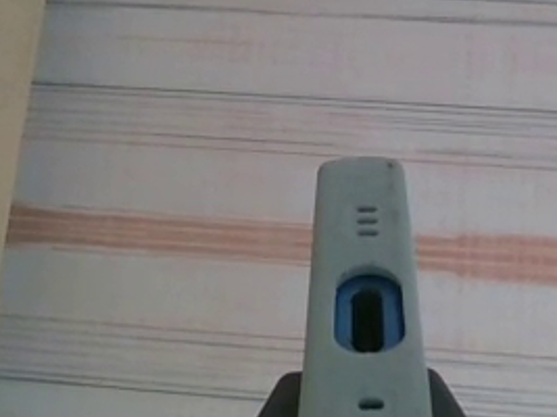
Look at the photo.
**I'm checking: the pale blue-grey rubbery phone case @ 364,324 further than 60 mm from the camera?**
yes

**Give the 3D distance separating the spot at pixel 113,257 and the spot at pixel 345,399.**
606 mm

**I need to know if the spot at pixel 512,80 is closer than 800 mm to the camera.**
yes

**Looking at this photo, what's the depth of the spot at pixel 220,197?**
664 mm

